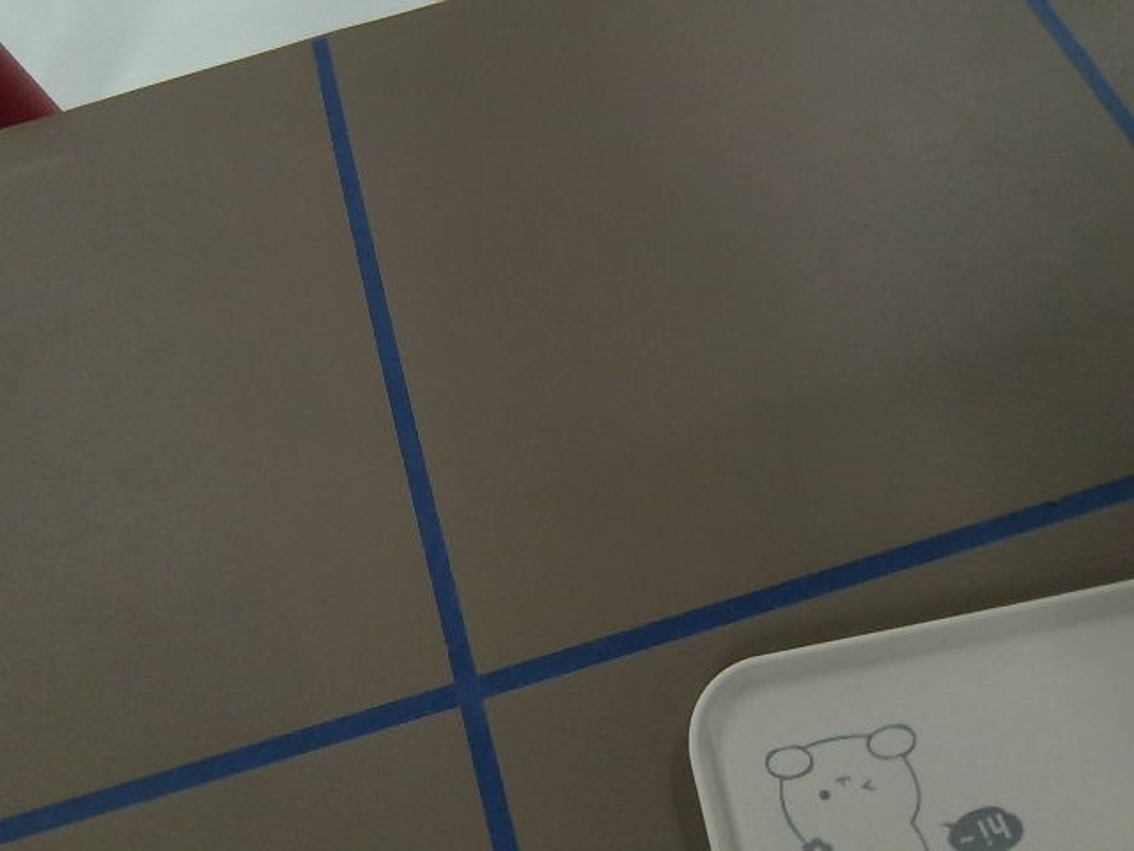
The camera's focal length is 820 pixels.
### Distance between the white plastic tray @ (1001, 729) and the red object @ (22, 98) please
68.9 cm

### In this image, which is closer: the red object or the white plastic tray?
The white plastic tray

